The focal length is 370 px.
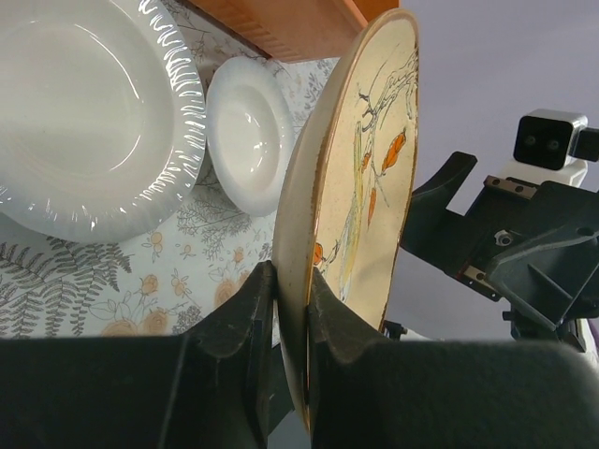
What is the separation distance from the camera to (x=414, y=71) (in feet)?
0.680

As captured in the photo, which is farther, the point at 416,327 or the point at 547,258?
the point at 416,327

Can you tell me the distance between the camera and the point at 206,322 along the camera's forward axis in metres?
0.087

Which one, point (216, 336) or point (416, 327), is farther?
point (416, 327)

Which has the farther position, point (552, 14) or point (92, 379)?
point (552, 14)

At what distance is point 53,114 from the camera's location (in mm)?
255

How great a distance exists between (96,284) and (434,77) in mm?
768

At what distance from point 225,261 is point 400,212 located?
24.1 centimetres

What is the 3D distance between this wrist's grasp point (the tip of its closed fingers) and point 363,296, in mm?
102

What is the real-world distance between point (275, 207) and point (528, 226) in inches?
11.17

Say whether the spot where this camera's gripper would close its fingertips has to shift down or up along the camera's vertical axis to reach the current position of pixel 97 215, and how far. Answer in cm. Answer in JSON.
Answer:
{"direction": "up", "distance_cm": 2.7}

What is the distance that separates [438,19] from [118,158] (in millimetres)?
751

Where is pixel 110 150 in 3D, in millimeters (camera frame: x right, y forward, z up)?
(-145, 292, 62)

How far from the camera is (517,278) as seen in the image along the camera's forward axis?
0.711ft

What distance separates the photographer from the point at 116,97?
0.974 feet

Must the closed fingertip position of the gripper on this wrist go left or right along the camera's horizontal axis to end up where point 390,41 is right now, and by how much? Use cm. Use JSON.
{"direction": "right", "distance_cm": 4.5}

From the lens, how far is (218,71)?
36.9 centimetres

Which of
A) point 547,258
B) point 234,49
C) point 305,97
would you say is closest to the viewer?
point 547,258

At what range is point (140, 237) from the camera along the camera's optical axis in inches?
13.09

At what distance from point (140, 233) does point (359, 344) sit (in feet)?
0.824

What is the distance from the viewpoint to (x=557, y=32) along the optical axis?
677 mm

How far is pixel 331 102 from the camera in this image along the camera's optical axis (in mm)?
119

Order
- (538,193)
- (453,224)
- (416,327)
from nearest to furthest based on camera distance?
(538,193) < (453,224) < (416,327)

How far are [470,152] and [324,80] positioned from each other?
0.348 meters

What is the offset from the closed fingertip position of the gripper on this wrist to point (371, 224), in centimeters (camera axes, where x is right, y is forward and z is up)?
(5.0, 7.8, 2.0)

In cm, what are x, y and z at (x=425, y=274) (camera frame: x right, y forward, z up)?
(31.4, 86.3, -11.0)

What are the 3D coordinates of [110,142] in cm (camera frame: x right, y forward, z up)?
(-14.5, 29.3, 6.8)
